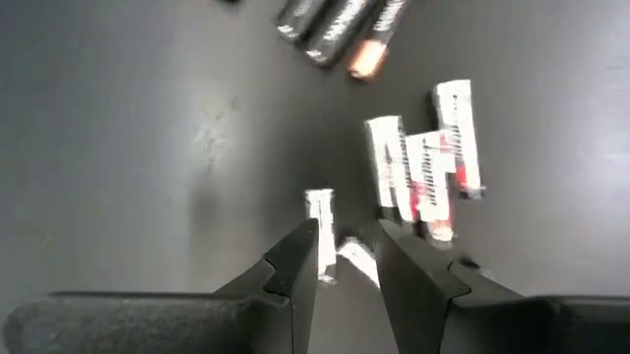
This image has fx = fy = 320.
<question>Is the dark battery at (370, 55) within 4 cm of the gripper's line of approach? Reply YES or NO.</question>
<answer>NO</answer>
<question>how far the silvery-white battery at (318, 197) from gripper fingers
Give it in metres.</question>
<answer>0.031 m</answer>
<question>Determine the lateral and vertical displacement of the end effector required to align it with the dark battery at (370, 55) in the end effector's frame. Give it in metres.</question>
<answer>right 0.010 m / up 0.059 m</answer>
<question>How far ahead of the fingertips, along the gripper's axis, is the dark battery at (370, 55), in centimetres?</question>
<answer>3.5 cm</answer>
